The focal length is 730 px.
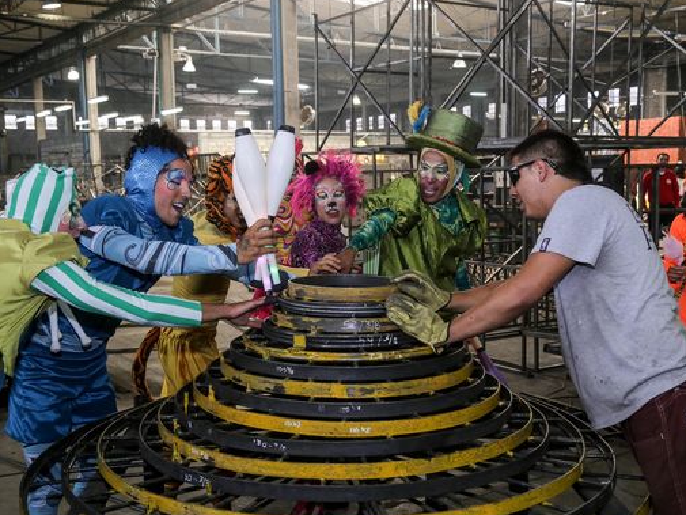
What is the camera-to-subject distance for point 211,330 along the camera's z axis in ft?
12.5

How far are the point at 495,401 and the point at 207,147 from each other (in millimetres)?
20420

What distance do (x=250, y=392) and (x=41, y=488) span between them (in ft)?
2.85

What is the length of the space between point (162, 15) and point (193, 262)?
1526 cm

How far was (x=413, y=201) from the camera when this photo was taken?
3.34 meters

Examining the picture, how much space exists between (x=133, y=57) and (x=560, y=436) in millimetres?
31487

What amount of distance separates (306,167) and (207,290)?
866 millimetres

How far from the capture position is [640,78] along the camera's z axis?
7.03 meters

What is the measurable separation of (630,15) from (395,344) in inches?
251

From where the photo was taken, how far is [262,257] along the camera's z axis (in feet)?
7.84

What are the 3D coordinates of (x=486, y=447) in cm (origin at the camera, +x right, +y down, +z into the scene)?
(37, 50, 191)

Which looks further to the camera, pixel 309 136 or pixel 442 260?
pixel 309 136

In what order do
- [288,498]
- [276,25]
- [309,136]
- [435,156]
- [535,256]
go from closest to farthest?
[288,498]
[535,256]
[435,156]
[276,25]
[309,136]

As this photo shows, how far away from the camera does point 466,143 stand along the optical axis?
335 centimetres

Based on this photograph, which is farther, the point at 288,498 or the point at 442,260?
the point at 442,260

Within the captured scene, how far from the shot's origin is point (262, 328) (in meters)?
2.31

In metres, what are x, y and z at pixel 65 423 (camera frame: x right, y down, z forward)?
(-0.95, 0.57, 2.51)

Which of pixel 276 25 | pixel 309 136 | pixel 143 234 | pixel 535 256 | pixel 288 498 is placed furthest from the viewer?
pixel 309 136

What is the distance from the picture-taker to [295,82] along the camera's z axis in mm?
11372

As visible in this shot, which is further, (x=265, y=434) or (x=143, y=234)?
(x=143, y=234)

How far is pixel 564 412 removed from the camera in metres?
2.61

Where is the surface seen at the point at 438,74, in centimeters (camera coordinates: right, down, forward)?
(374, -721, 2875)

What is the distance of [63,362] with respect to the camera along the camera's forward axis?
2.48 m
